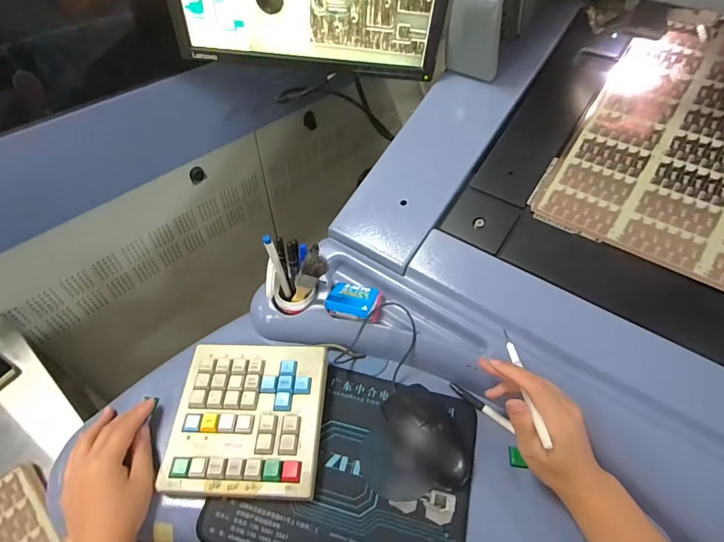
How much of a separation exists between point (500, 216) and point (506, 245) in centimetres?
4.2

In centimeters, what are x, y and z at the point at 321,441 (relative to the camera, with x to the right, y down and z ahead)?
(-4.5, 19.0, 45.0)

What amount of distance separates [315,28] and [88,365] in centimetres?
82.1

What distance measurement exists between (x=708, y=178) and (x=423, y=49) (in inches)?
15.59

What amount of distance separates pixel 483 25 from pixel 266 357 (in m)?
0.50

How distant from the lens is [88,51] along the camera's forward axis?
0.97 m

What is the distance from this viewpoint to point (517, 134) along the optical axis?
21.48 inches

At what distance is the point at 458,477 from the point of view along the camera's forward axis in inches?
16.16

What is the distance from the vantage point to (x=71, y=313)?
81.2 cm

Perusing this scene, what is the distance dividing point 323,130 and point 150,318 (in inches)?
25.68

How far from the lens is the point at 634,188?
48.0 cm

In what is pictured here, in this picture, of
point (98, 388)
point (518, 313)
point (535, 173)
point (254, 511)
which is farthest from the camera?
point (98, 388)

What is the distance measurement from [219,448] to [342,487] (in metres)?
0.13

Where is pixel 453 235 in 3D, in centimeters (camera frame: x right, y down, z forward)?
(11.6, -4.6, 51.4)

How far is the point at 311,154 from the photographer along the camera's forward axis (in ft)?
3.62

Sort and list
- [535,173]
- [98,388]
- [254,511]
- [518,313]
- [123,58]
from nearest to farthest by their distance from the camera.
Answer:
1. [254,511]
2. [518,313]
3. [535,173]
4. [98,388]
5. [123,58]

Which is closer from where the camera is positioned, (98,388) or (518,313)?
(518,313)

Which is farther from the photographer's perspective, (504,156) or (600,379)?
(504,156)

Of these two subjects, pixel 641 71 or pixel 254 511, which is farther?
pixel 641 71

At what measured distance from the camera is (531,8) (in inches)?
22.40

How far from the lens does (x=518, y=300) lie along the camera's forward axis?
0.46m

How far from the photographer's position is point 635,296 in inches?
17.47

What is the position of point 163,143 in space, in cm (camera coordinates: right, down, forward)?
(-36.8, -23.7, 74.6)
